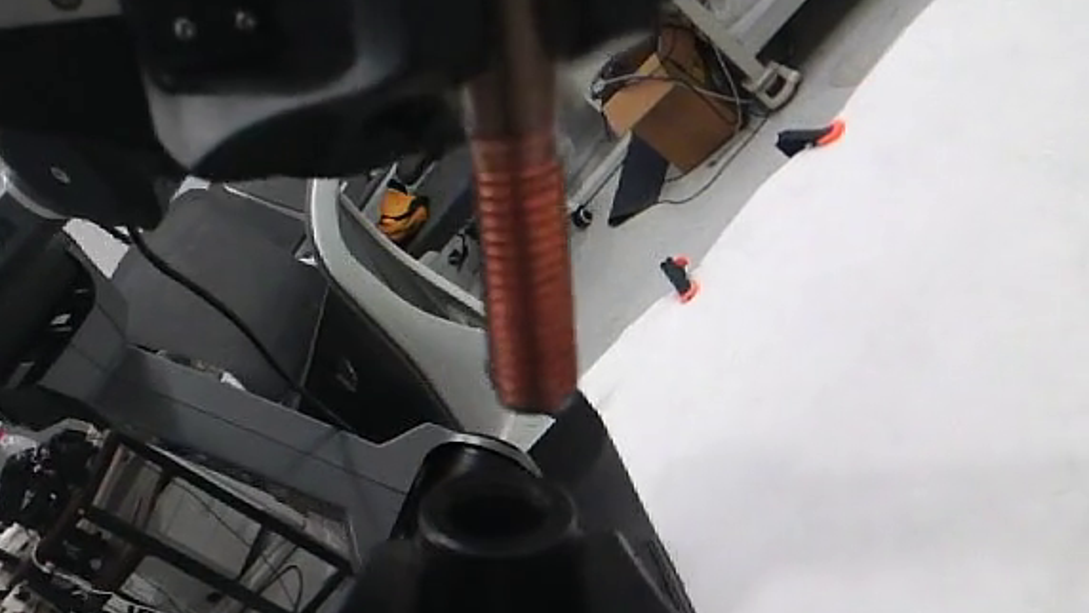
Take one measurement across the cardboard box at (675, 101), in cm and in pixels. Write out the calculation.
Physical span ≈ 29.8 cm
Endpoints: (638, 70), (723, 143)
Span in pixels = √((723 − 638)² + (143 − 70)²) = 112 px
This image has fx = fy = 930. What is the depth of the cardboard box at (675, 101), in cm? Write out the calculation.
Depth = focal length × physical span / span in pixels = 930 × 29.8 / 112 = 247.4 cm
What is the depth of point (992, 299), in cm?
49.0
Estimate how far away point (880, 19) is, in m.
2.186
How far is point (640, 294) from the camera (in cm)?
243.0
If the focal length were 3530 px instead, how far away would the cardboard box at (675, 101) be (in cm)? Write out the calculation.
Depth = focal length × physical span / span in pixels = 3530 × 29.8 / 112 = 939.2 cm
